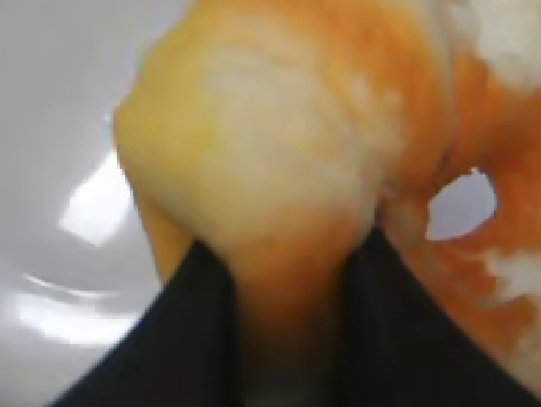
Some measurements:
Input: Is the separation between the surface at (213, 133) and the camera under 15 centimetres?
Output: yes
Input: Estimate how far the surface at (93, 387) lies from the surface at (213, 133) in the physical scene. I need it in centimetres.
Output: 4 centimetres
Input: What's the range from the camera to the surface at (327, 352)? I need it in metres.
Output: 0.11 metres
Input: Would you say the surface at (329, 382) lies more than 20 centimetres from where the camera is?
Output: no
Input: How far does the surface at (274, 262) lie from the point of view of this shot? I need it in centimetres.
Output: 10 centimetres
